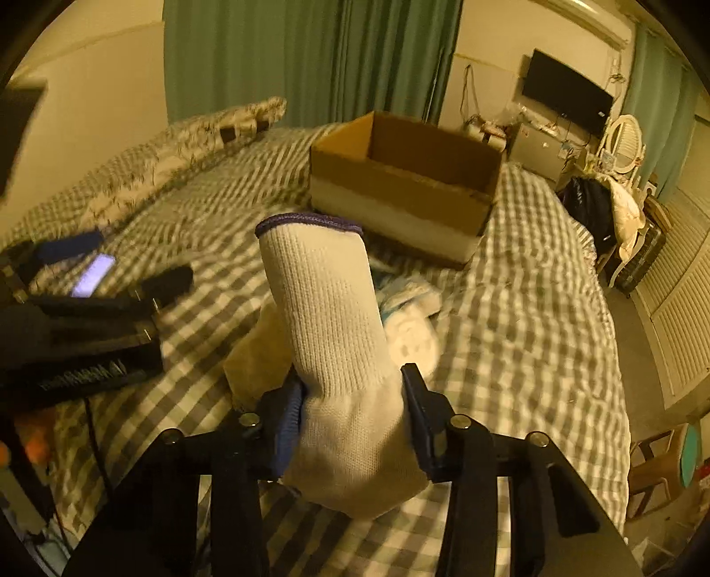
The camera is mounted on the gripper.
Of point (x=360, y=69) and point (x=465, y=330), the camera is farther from point (x=360, y=69).
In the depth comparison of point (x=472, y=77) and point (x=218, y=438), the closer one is point (x=218, y=438).
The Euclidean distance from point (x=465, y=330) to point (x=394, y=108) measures 2.22 m.
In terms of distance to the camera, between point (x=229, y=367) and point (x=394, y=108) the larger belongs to point (x=394, y=108).
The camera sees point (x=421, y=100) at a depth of 1.70 m.
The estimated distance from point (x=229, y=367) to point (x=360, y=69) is 2.35 m.
